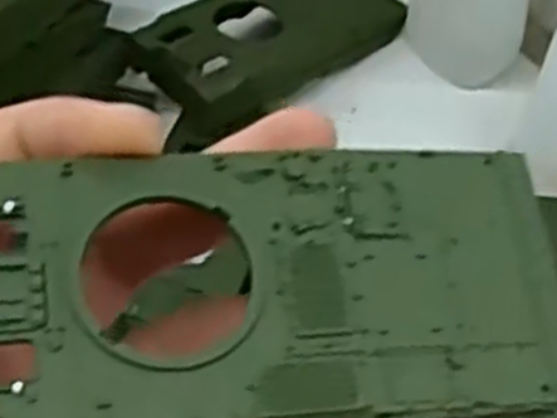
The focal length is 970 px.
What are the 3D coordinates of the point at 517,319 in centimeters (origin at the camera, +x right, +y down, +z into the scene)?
(3.8, 1.8, 15.7)

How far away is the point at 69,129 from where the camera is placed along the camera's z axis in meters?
0.154

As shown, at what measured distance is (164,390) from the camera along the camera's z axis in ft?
0.453

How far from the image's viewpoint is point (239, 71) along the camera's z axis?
333 millimetres

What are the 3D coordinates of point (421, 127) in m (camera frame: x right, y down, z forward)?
(0.052, -0.029, 0.365)

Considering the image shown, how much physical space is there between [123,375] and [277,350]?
2.3cm

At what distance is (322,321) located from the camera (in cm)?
14.7

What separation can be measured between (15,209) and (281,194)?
0.042m

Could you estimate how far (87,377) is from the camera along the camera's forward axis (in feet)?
0.447

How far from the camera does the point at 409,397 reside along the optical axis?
0.476 ft

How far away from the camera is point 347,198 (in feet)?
0.518

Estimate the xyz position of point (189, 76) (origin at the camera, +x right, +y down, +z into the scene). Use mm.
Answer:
(-30, -44, 329)

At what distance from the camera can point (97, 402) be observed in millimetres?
135

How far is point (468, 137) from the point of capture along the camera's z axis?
1.198 feet
